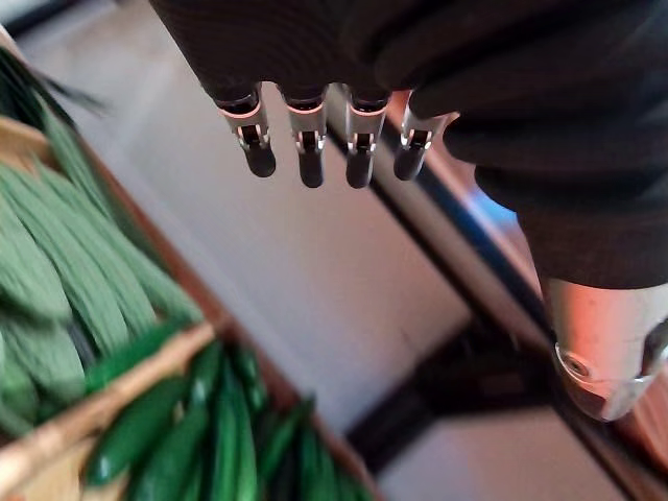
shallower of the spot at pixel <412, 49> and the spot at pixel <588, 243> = The spot at pixel <412, 49>
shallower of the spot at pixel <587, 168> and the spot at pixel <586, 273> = The spot at pixel <587, 168>
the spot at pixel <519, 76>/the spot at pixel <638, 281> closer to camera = The spot at pixel <519, 76>
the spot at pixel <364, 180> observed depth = 0.19m
